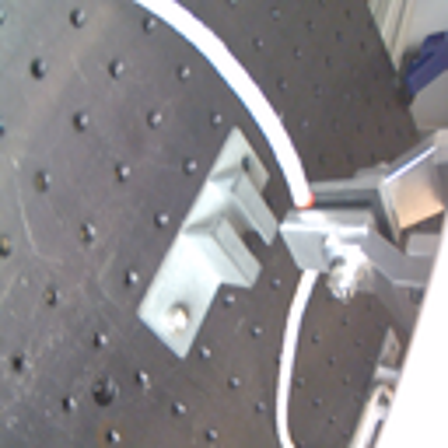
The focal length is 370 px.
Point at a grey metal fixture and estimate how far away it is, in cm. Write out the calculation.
Position in the image: (208, 246)
Opposite edges: (179, 227), (257, 267)
Span in the image = √((257 − 179)² + (267 − 227)²) = 88 px
Real span ≈ 3.7 cm
Distance from the camera = focal length × real span ÷ span in the image = 370 × 3.7 ÷ 88 = 15.6 cm
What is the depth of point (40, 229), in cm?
13.3
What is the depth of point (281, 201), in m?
0.21
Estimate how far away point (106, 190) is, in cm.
14.9
